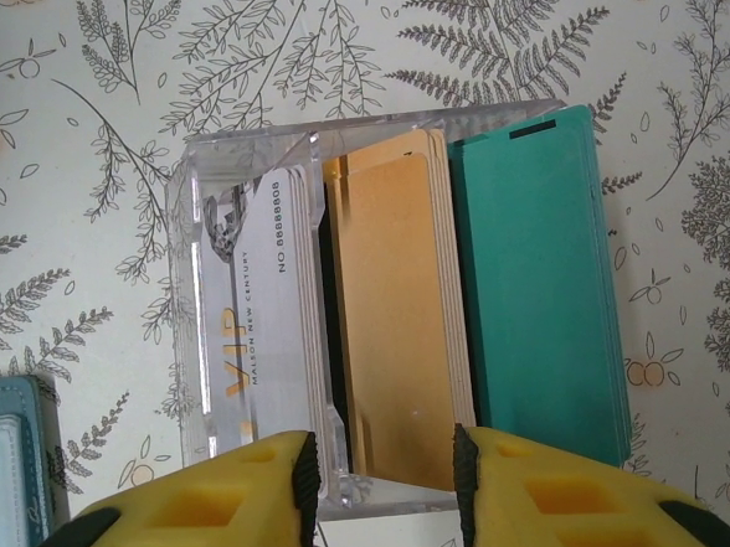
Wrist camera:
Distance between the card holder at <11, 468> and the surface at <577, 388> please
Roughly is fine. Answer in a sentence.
The vector from the card holder at <11, 468> to the surface at <577, 388> has a length of 168 mm.
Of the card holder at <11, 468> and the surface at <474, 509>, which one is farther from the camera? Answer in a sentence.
Given the surface at <474, 509> and the card holder at <11, 468>, the farther one from the lens is the card holder at <11, 468>.
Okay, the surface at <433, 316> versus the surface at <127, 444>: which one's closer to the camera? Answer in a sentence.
Between the surface at <433, 316> and the surface at <127, 444>, the lens is nearest to the surface at <433, 316>.
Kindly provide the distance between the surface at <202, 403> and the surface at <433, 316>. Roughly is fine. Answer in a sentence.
The Euclidean distance from the surface at <202, 403> to the surface at <433, 316> measures 82 mm.
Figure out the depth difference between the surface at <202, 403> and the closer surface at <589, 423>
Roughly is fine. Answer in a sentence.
The surface at <202, 403> is more remote from the camera than the surface at <589, 423> by 39 mm.
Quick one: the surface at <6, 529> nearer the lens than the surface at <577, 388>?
no
